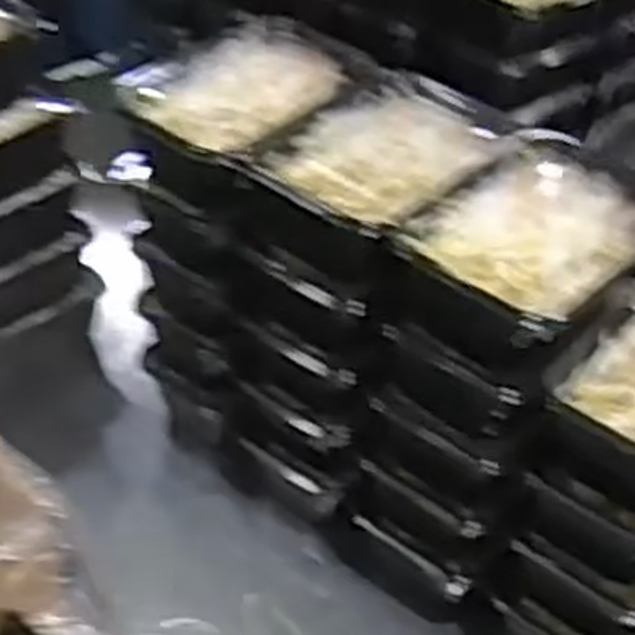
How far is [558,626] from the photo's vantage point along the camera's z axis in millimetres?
766

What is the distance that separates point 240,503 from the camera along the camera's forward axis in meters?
0.918

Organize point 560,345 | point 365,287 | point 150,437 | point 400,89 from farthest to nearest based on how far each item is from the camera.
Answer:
point 150,437, point 400,89, point 365,287, point 560,345

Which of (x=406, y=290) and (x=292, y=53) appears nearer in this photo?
(x=406, y=290)

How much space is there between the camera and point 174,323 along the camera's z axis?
913 mm

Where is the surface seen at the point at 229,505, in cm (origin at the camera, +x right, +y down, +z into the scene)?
(-7.5, 16.0, 91.5)

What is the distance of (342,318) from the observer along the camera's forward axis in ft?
2.489

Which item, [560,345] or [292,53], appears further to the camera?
[292,53]

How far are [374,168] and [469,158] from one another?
6.2cm

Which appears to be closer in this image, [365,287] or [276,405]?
[365,287]

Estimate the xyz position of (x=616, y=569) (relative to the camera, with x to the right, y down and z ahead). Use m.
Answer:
(0.195, 0.165, 0.708)

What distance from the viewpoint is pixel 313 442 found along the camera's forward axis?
0.846 metres

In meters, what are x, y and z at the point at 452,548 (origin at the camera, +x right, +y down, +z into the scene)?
(0.098, 0.169, 0.787)

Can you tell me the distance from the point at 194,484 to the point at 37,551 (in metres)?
0.316

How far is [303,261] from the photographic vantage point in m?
0.768

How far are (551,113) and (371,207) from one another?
0.611 meters

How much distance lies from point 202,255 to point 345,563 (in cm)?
27.1

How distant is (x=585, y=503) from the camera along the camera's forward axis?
70.2 cm

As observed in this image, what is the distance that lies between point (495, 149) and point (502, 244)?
94 millimetres

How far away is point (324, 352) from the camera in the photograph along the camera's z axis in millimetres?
782

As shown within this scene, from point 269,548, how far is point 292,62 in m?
0.376

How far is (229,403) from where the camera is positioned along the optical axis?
903 millimetres

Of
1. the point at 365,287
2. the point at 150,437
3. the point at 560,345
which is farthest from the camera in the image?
the point at 150,437
